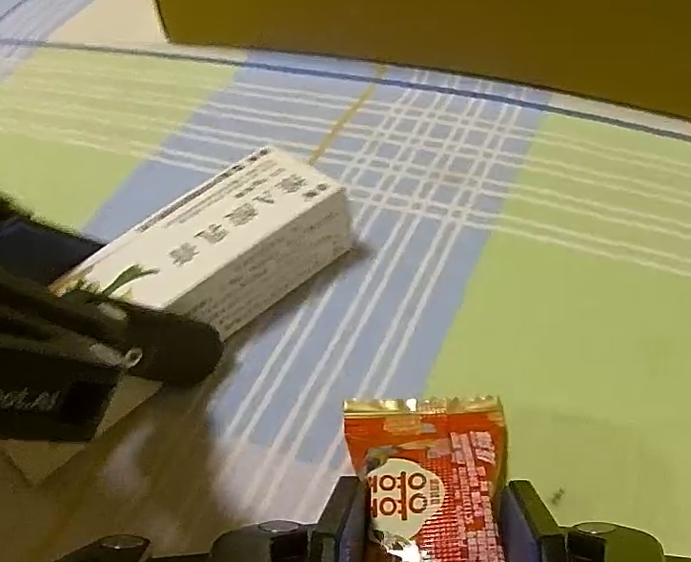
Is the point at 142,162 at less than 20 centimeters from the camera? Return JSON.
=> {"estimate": false}
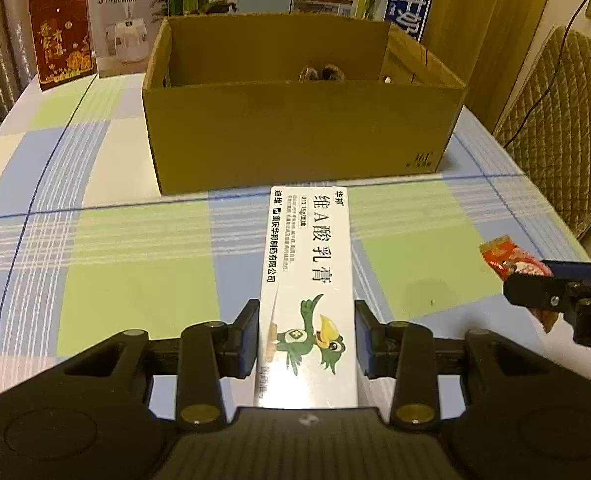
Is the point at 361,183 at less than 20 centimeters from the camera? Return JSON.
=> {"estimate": false}
